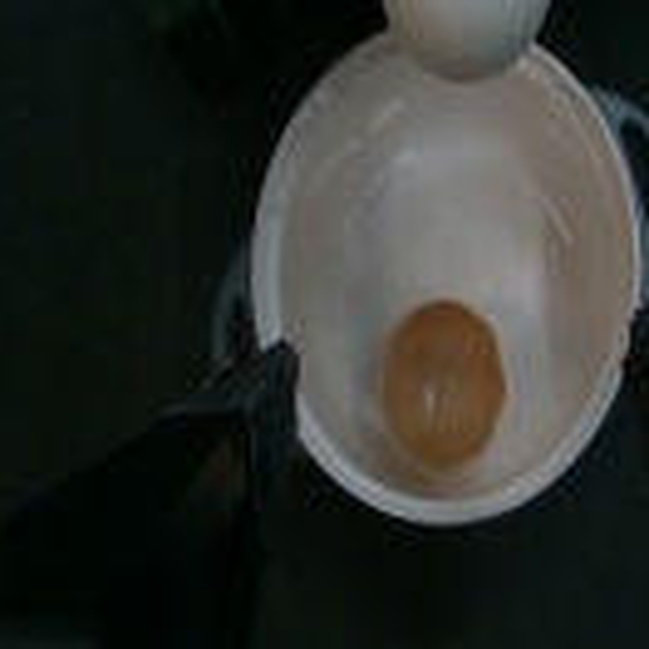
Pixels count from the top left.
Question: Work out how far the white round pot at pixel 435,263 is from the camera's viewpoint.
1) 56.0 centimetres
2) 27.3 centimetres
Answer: 2

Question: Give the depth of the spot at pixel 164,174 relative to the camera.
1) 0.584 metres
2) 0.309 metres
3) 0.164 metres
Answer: 2

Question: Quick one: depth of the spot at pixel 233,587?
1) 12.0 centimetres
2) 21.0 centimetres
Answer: 1

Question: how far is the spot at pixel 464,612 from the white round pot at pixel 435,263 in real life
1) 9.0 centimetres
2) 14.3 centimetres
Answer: 1

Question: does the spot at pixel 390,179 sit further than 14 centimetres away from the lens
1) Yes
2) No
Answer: 1

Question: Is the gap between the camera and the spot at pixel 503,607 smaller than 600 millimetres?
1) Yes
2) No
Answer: 1

